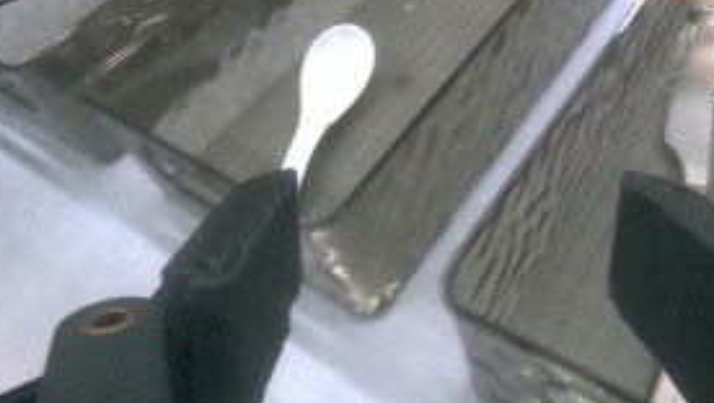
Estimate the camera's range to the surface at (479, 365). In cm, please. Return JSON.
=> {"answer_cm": 18.8}
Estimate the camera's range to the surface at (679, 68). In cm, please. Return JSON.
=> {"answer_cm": 27.9}
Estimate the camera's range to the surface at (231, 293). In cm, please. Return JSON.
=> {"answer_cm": 6.8}
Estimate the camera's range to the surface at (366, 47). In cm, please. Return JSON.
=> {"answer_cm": 31.1}
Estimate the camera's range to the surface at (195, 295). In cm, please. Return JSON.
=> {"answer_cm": 6.7}
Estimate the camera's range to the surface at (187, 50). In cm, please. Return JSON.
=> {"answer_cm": 29.1}
